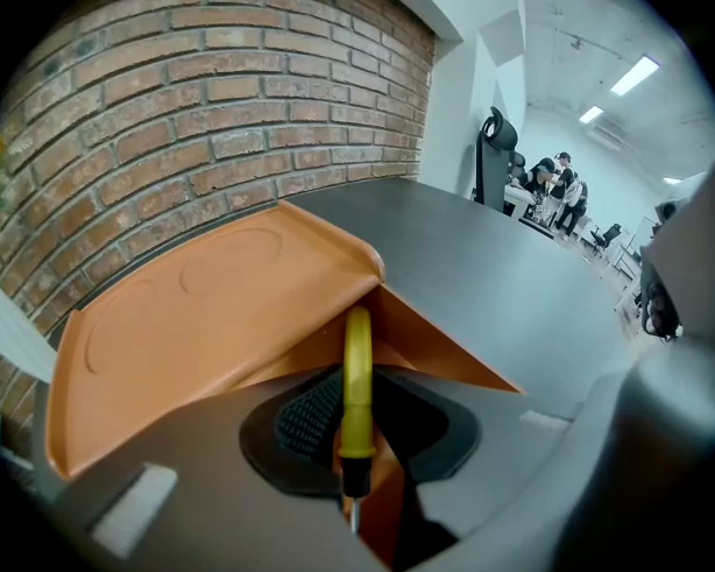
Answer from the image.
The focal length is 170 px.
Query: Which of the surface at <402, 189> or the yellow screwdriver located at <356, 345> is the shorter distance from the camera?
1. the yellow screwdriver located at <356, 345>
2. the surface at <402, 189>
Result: 1
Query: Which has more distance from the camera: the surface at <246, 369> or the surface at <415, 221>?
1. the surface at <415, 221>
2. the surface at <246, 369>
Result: 1
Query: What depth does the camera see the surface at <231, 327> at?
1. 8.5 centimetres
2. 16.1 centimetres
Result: 1
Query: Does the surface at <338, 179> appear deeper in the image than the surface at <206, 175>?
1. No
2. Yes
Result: 2
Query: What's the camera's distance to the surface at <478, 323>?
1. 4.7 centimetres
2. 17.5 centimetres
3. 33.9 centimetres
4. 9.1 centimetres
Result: 2
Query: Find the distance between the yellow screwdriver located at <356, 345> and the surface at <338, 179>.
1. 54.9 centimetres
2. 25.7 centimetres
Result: 1
